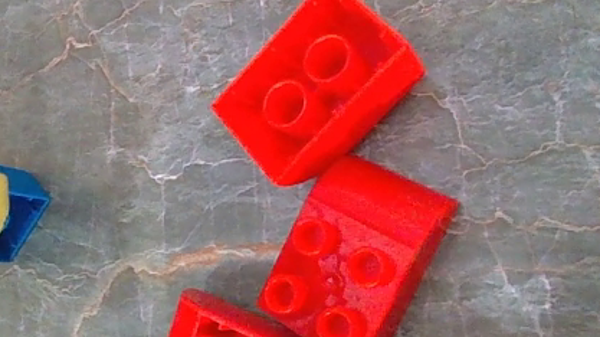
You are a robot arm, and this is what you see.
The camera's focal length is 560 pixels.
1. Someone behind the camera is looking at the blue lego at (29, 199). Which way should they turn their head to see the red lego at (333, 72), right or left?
right
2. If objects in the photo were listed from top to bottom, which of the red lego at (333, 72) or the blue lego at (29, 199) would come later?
the blue lego
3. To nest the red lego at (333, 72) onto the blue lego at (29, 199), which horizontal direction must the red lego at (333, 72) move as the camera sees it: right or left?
left
